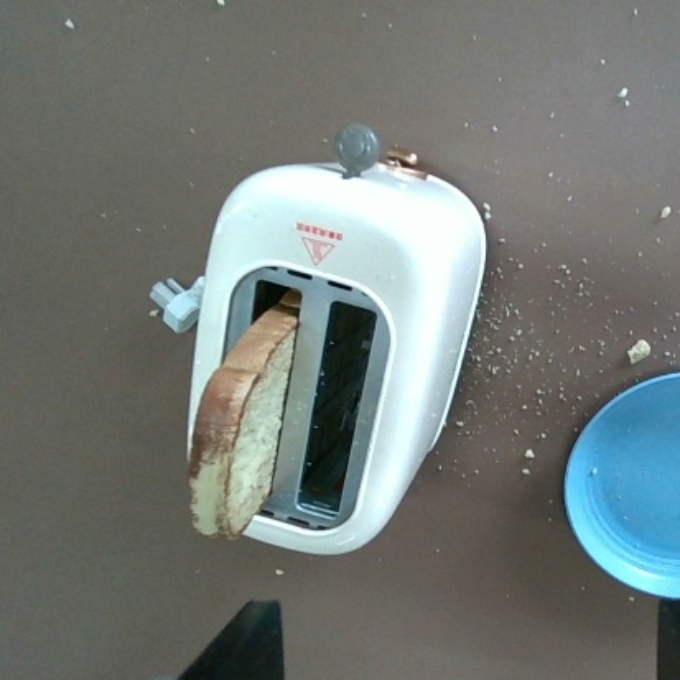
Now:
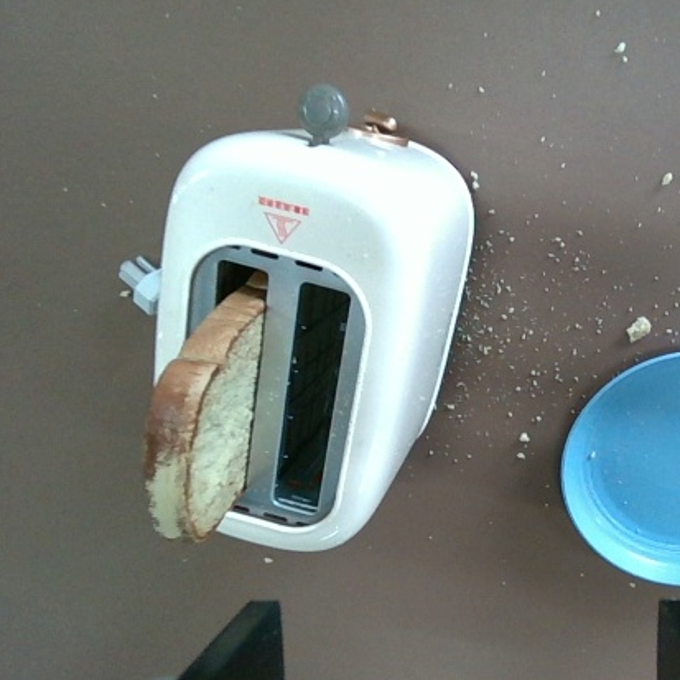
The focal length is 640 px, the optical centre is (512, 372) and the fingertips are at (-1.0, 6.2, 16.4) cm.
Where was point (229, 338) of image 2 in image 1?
[268, 350]
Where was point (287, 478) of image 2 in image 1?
[309, 485]
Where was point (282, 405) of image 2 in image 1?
[309, 415]
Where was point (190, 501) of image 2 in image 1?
[228, 499]
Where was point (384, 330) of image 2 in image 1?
[407, 345]
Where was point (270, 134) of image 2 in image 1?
[308, 167]
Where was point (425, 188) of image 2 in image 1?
[444, 217]
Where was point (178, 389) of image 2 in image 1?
[223, 394]
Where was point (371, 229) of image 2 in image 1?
[398, 254]
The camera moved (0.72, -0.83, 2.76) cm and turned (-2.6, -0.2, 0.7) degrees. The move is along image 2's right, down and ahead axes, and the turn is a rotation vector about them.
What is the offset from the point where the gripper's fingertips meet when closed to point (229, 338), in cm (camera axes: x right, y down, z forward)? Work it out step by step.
Match in image 1: (268, 350)
Lens distortion: small
Without the rotation = (268, 350) rotated by (2.6, 0.2, -0.7) degrees = (270, 324)
Shift in x = 270 - 229 = 41 px
Pixels from centre = 270 - 512 = -242 px
Depth = (focal length * move right - pixels from centre * move ahead) / shift = (640 * 0.72 - (-242) * 2.76) / 41 = (460.8 - (-667.92)) / 41 = 1128.72 / 41 = 27.5 cm
Right of the camera = (x - centre x) * depth / focal length = (229 - 512) * 27.5 / 640 = -12.2 cm
Down from the camera = (y - centre y) * depth / focal length = (338 - 372) * 27.5 / 640 = -1.5 cm
From the fingertips = (right, down, depth) - fingertips = (-12.2, -1.5, 27.5) - (-1.0, 6.2, 16.4) = (-11.2, -7.7, 11.1) cm
Between the fingers? no
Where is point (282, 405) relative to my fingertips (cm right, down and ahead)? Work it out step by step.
Match in image 1: (309, 415)
Lens distortion: small
Without the rotation = (309, 415) rotated by (2.6, 0.2, -0.7) degrees = (312, 388)
Shift in x = 312 - 282 = 30 px
Pixels from centre = 312 - 512 = -200 px
Depth = (focal length * move right - pixels from centre * move ahead) / shift = (640 * 0.72 - (-200) * 2.76) / 30 = (460.8 - (-552)) / 30 = 1012.8 / 30 = 33.8 cm
Right of the camera = (x - centre x) * depth / focal length = (282 - 512) * 33.8 / 640 = -12.1 cm
Down from the camera = (y - centre y) * depth / focal length = (405 - 372) * 33.8 / 640 = 1.7 cm
From the fingertips = (right, down, depth) - fingertips = (-12.1, 1.7, 33.8) - (-1.0, 6.2, 16.4) = (-11.1, -4.5, 17.4) cm
Between the fingers? no
